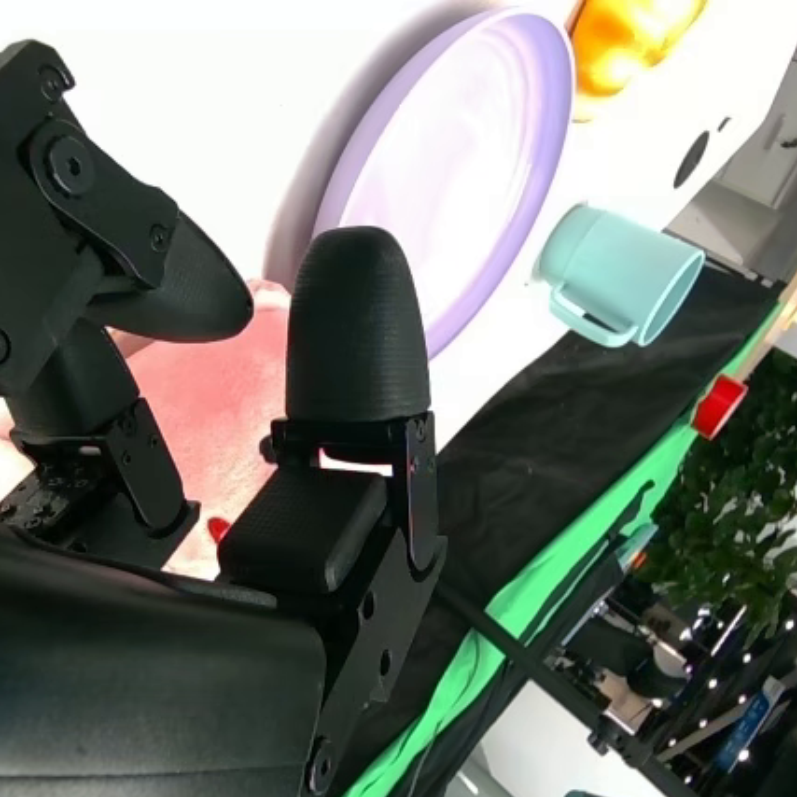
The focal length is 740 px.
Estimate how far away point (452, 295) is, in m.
0.446
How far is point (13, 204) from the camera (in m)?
0.079
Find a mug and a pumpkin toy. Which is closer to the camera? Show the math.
Mug: at (611, 271), depth ≈ 51.1 cm
Pumpkin toy: at (629, 38), depth ≈ 37.3 cm
Depths: 37.3 < 51.1
Closer to the camera: pumpkin toy
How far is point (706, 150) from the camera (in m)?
0.701
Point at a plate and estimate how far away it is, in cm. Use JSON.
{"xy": [461, 157], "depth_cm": 36.7}
